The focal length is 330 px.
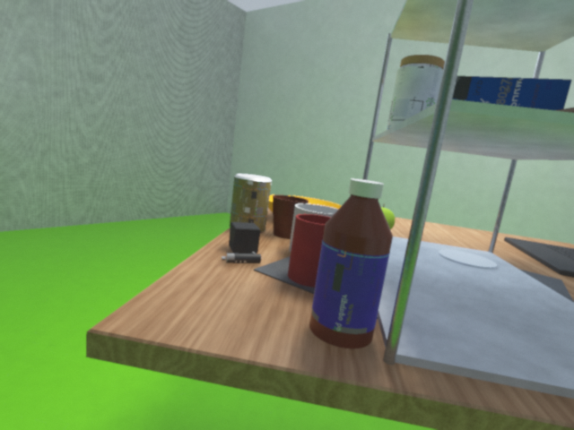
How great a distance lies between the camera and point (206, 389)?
1.252 metres

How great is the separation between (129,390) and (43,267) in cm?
135.0

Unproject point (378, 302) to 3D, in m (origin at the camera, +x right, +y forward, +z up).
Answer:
(0.084, 0.305, -0.080)

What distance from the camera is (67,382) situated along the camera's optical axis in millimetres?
1196

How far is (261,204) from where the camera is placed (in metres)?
0.641

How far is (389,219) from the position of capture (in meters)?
0.797

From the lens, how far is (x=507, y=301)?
450mm

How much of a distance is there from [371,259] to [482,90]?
290 millimetres

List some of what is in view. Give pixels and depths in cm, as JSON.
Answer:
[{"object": "jar", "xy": [415, 86], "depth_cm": 58.2}, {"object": "cube", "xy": [244, 237], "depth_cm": 52.2}, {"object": "can", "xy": [250, 200], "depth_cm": 63.0}, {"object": "bottle", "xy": [352, 269], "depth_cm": 28.8}]

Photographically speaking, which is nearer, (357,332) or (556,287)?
(357,332)

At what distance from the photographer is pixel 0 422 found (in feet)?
3.297

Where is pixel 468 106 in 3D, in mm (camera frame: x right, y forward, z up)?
(136, 247, 81)

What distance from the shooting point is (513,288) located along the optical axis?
20.10 inches

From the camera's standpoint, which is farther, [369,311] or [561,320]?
[561,320]

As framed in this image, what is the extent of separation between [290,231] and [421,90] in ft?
1.139

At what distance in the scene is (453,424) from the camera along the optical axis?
0.252 m

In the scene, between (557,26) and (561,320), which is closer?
(561,320)

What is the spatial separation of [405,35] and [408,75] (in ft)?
0.468
